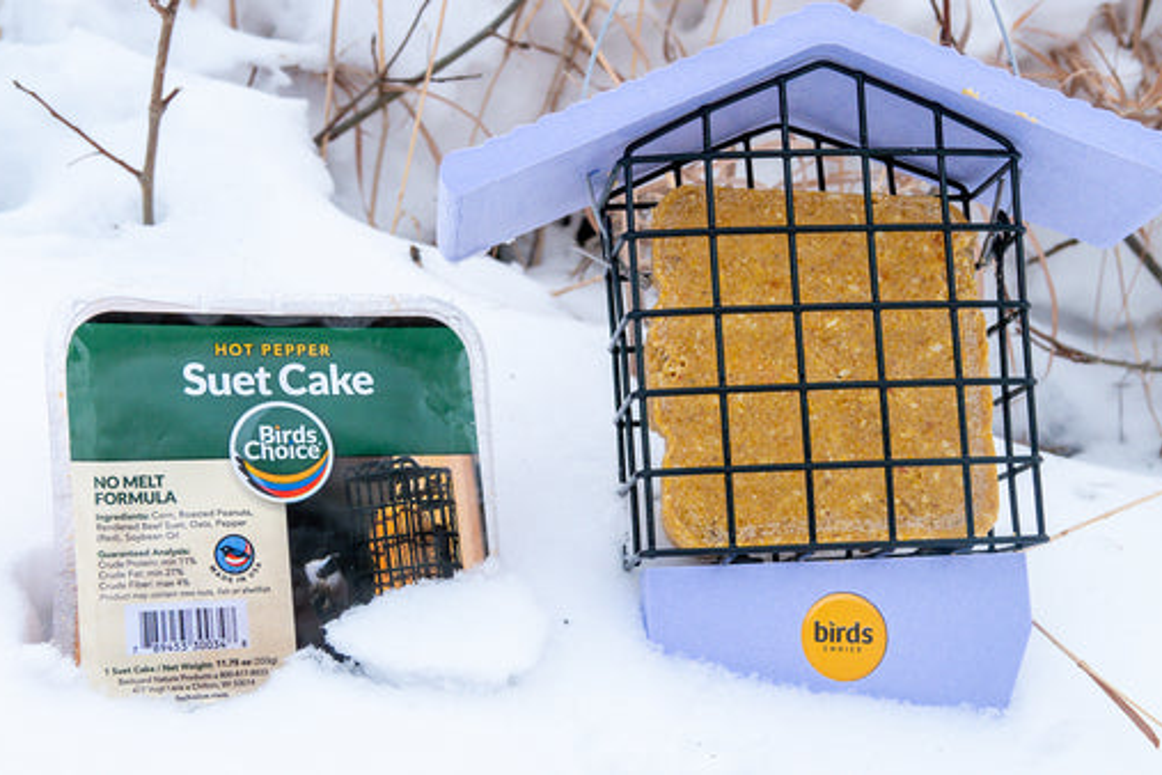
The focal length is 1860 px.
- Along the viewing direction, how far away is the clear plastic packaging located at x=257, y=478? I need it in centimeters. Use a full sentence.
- The clear plastic packaging located at x=257, y=478 is at a depth of 54.4 centimeters.
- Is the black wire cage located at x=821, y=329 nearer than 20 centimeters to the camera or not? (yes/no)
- No.
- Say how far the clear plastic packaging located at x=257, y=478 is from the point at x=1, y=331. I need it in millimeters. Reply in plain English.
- Straight-line distance, the clear plastic packaging located at x=257, y=478 to the point at x=1, y=331: 132 millimeters.
